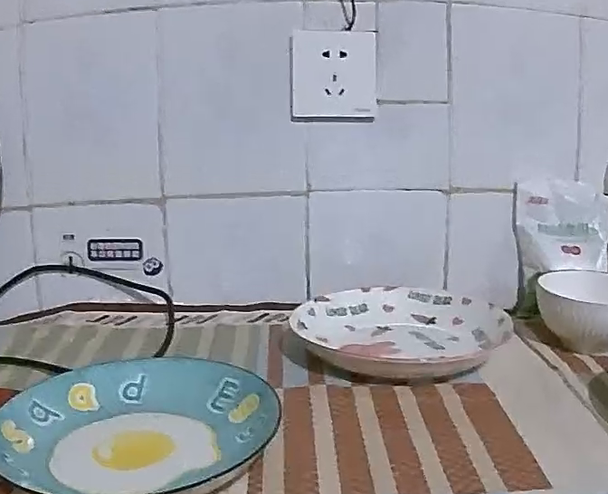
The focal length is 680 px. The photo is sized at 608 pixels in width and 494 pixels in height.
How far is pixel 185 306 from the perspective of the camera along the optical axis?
0.74 metres

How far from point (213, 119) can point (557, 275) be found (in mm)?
390

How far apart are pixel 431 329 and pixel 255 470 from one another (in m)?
0.28

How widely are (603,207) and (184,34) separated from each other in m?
0.49

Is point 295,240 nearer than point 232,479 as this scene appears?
No

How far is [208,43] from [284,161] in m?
0.15

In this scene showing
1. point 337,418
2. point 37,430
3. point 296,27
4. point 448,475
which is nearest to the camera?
point 448,475

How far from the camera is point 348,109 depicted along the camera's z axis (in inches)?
27.54

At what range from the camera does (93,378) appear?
1.646 ft

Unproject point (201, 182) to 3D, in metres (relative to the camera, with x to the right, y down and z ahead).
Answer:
(-0.109, -0.071, 0.715)

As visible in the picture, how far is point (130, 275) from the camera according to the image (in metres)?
0.73

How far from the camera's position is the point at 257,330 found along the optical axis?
2.201 feet

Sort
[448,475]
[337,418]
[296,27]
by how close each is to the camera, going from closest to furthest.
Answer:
[448,475], [337,418], [296,27]

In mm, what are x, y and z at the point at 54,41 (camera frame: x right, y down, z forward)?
(-265, -230, 675)

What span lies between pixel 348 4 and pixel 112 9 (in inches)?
9.71

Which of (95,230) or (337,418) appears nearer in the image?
(337,418)

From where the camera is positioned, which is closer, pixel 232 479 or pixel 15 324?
pixel 232 479

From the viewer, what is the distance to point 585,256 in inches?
27.49

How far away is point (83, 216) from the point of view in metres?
0.72

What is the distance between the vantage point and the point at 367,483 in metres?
0.40

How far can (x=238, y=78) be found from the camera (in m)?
0.69

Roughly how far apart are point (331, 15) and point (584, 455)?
1.617 feet

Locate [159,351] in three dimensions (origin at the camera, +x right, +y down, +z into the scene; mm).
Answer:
(-135, 95, 614)
